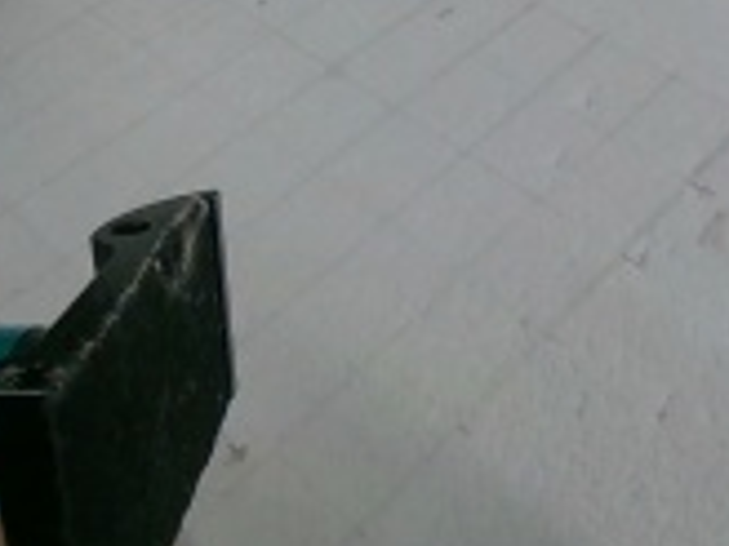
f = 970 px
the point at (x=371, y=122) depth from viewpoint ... 20.4 cm
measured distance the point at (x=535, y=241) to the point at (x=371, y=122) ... 4.6 cm
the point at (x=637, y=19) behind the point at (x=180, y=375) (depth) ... 12.6 cm
